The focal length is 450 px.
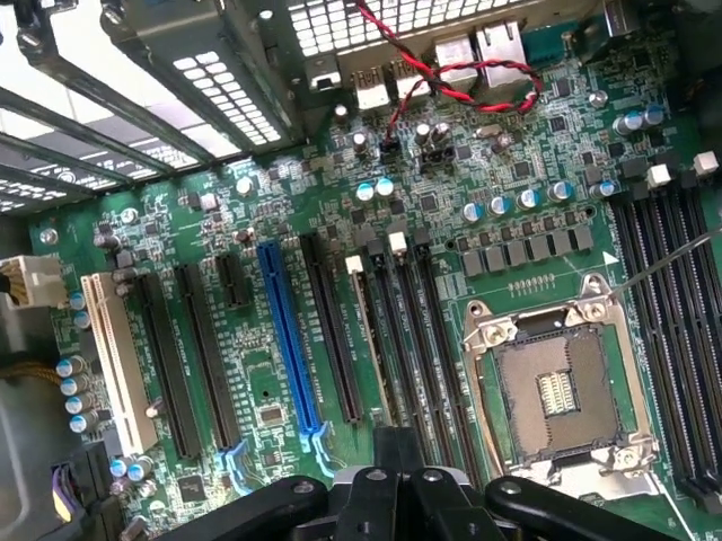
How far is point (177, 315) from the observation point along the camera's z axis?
0.216 meters

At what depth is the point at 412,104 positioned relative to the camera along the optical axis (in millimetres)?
208

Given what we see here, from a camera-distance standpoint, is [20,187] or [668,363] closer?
[20,187]

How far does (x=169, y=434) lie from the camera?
21.7 centimetres

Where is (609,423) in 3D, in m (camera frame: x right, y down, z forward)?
(0.118, 0.070, 0.207)

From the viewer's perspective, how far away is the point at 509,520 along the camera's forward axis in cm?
8.9

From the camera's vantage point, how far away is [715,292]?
0.201 metres

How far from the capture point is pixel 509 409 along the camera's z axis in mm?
209

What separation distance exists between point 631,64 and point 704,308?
0.390 ft

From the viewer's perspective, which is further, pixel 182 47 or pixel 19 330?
pixel 19 330

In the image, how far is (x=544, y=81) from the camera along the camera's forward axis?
206 mm

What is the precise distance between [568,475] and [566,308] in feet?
0.255

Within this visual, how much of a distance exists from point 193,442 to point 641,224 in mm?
234

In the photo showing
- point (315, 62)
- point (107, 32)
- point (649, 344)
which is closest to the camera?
point (107, 32)

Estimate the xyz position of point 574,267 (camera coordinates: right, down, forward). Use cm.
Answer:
(10.1, -0.4, 20.7)

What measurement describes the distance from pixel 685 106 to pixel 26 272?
12.15 inches

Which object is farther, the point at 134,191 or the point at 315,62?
the point at 134,191

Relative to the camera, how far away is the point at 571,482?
7.99 inches

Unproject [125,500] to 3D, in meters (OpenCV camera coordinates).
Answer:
(-0.117, 0.112, 0.219)

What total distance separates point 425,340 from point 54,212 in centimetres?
19.2

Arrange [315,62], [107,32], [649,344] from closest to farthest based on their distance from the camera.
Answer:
[107,32], [315,62], [649,344]

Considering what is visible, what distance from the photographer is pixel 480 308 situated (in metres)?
0.211

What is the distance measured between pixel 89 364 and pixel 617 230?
10.31 inches
